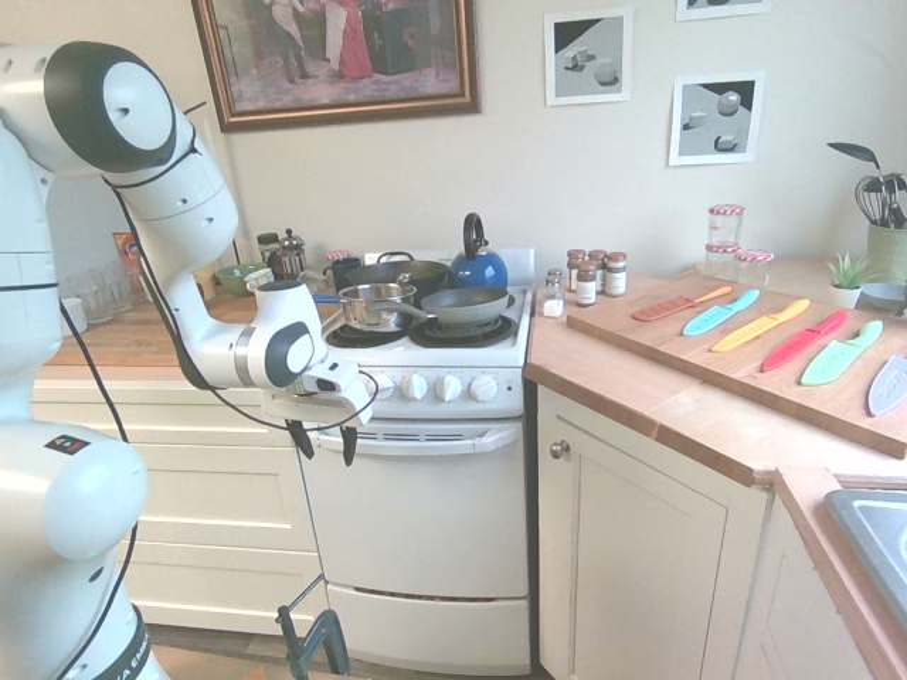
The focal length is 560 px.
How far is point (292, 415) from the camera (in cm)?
97.6
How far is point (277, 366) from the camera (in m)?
0.775
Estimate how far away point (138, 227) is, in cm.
62.5
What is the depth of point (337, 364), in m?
0.913
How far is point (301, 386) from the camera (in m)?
0.894
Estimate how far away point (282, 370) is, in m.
0.782
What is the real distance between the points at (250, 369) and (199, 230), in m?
0.220
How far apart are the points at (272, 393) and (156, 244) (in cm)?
39.0
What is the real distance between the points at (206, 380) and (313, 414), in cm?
20.0
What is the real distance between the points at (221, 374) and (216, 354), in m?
0.029
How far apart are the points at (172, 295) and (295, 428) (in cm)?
35.8
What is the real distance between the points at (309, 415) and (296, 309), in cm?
21.6
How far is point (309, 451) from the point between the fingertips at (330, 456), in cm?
4.1
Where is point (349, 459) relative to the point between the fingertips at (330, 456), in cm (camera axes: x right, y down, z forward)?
3.9, -0.1, -3.1
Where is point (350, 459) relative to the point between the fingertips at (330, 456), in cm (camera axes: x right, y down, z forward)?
4.2, -0.2, -3.2
